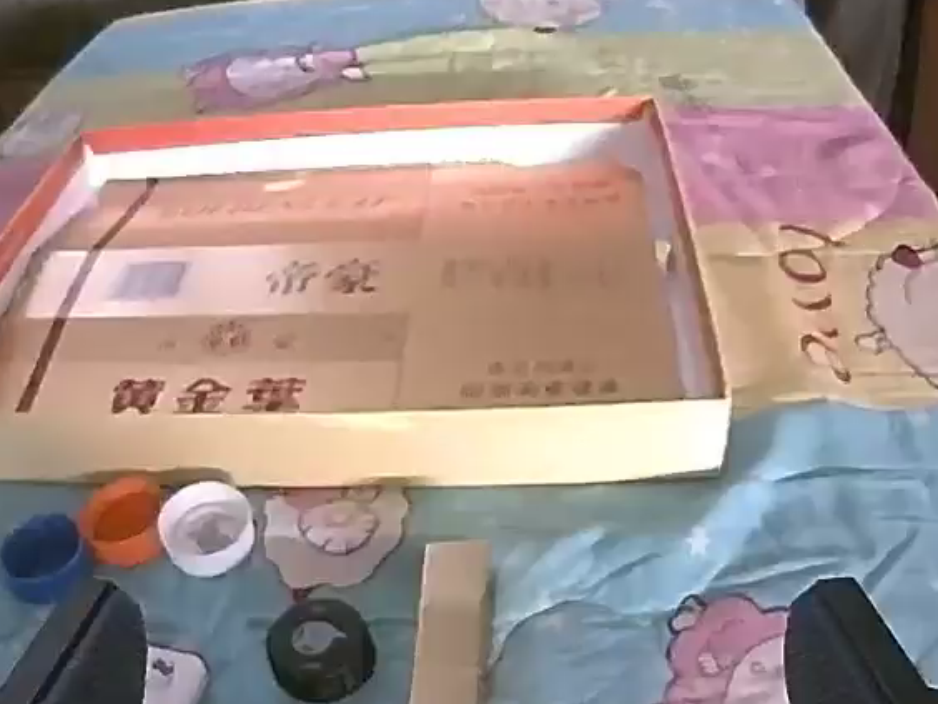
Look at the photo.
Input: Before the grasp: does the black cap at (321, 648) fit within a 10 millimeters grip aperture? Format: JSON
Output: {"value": false}
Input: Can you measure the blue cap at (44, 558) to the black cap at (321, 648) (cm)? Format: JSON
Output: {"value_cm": 10.5}
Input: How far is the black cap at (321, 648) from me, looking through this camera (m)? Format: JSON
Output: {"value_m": 0.269}
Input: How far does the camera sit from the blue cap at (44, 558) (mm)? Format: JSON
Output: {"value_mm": 306}
